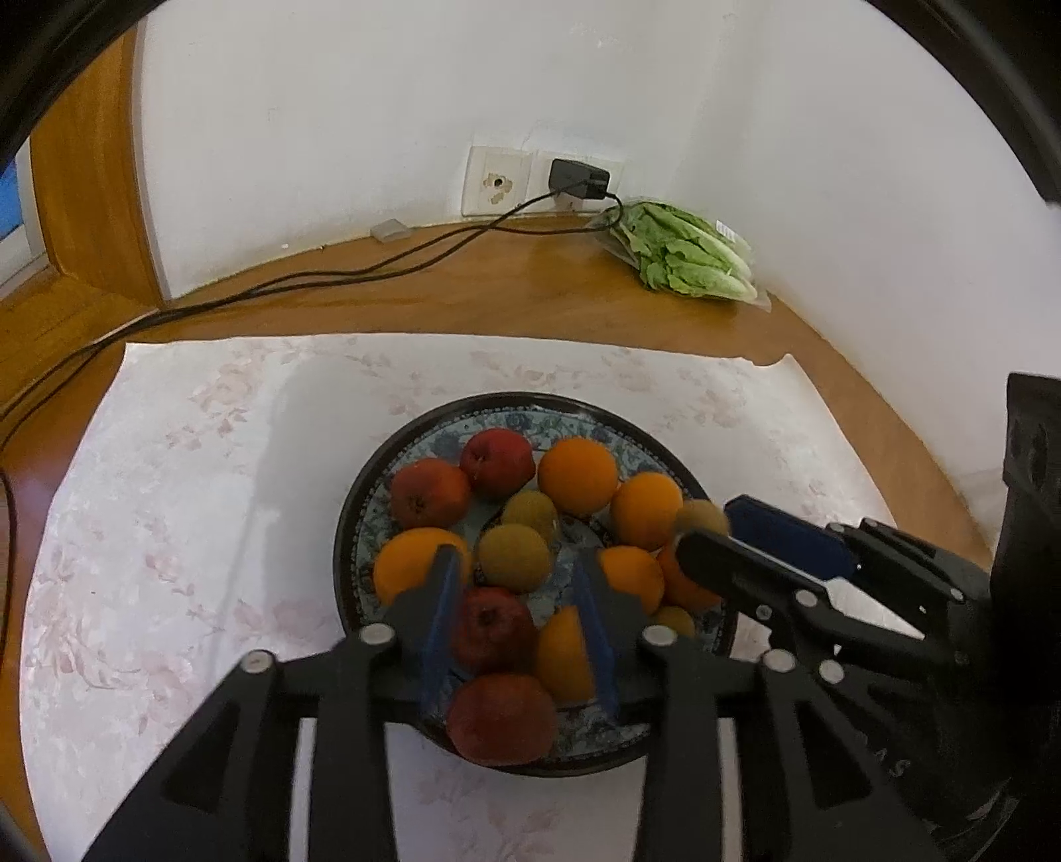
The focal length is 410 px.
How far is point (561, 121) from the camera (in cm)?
37.9
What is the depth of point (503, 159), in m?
0.379
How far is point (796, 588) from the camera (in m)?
0.094
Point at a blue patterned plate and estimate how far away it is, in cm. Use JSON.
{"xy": [591, 743], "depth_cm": 11.7}
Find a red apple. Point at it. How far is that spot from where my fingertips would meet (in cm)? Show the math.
Where the fingertips would meet: pixel (513, 559), depth ≈ 13.1 cm
Red apple: pixel (495, 459), depth ≈ 16.6 cm
Forward = object depth - fingertip depth = 16.6 - 13.1 = 3.5 cm
Right of the fingertips ≈ -0.7 cm
Down from the fingertips ≈ -3.2 cm
Total distance = √(forward² + right² + down²) = √(3.5² + (-0.7)² + (-3.2)²) = 4.8 cm
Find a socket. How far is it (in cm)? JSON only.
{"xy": [495, 178], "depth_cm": 39.3}
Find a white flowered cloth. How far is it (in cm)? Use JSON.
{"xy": [186, 552], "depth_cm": 13.5}
